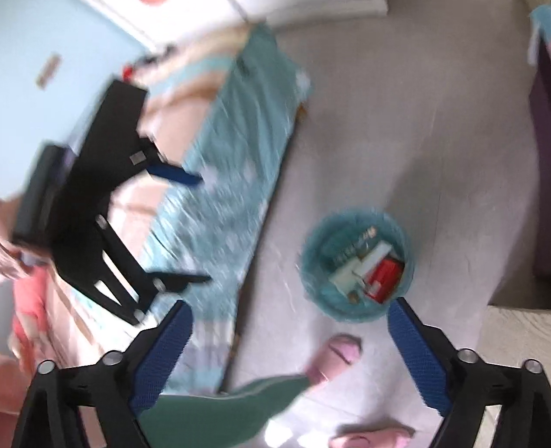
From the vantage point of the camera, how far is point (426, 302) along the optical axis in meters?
0.62

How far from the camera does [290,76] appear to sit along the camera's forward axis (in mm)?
777

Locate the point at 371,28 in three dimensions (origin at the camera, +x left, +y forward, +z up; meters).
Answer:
(-0.440, 0.947, 0.937)

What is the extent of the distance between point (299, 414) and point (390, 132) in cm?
100.9

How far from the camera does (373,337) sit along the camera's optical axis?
69.4 centimetres

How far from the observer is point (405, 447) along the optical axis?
0.52 meters

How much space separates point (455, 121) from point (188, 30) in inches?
70.50

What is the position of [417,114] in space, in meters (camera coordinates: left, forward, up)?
(-0.480, 0.758, 0.382)

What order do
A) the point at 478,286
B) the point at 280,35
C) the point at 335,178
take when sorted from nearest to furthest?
the point at 478,286 → the point at 335,178 → the point at 280,35

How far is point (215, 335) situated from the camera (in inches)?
28.92

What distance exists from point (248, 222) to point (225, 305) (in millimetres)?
258

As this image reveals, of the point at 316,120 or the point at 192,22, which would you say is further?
the point at 192,22

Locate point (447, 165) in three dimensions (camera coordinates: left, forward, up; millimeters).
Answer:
(-523, 675, 185)

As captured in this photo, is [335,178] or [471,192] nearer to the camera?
[471,192]

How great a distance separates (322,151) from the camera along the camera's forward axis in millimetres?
910

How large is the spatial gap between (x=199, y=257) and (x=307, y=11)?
1.40 metres

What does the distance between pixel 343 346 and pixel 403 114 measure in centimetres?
78.8

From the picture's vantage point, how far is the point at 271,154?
791 millimetres

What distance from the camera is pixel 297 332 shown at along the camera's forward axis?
0.80 metres

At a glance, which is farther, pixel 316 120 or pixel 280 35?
pixel 280 35

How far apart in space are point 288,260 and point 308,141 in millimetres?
445

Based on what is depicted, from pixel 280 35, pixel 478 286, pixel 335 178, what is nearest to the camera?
pixel 478 286

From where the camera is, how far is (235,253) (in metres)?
0.76
